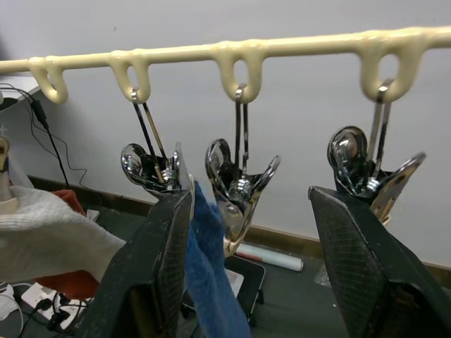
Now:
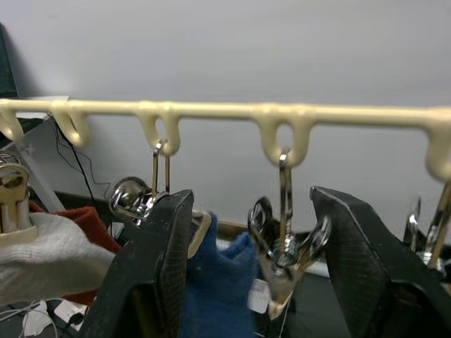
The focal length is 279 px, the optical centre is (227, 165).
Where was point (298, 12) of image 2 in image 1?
[279, 10]
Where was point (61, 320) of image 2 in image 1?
[28, 306]
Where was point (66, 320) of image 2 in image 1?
[33, 306]
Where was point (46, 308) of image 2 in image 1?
[12, 293]
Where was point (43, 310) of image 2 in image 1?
[9, 295]
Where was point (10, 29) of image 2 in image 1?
out of view
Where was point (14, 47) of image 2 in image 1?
out of view
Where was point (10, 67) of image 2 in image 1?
out of view
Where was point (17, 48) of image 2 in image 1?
out of view
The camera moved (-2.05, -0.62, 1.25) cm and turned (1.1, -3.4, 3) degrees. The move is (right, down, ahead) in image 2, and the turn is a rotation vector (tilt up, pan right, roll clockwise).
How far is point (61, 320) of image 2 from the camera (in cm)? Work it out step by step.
In image 1: (28, 306)
Lens distortion: small
With the camera's turn undone = (28, 306) rotated by (-1.1, 3.4, -3) degrees = (58, 317)
Disparity in x = 58 - 61 = -3 px, too small to triangulate
Depth ≈ 92.6 cm
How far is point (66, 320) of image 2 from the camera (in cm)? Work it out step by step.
In image 1: (33, 306)
Lens distortion: small
With the camera's turn undone = (33, 306) rotated by (-1.1, 3.4, -3) degrees = (62, 317)
Disparity in x = 62 - 66 = -4 px, too small to triangulate
Depth ≈ 92.0 cm
